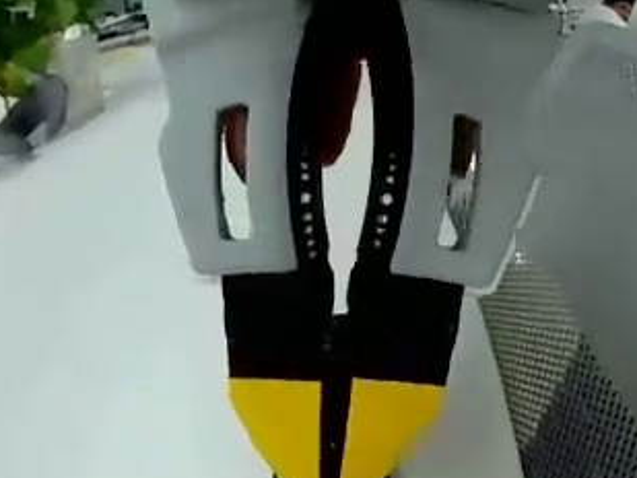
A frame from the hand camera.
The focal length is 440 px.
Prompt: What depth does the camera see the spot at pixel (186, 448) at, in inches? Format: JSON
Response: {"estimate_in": 5.6}

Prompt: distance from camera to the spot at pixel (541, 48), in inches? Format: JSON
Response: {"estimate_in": 3.1}

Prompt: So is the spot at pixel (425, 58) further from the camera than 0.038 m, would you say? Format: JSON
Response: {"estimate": true}

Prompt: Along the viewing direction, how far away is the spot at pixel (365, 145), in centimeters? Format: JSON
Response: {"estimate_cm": 37.2}

